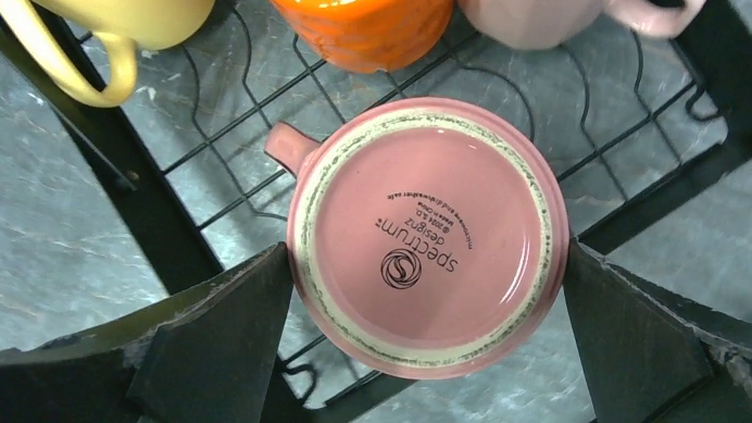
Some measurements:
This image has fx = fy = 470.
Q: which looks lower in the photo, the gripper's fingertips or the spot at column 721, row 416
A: The spot at column 721, row 416
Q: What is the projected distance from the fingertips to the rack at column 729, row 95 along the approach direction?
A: Approximately 11.1 centimetres
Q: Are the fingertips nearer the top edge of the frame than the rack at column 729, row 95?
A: No
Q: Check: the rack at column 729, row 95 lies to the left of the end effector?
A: No
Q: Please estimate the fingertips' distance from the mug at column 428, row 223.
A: Approximately 1.7 centimetres
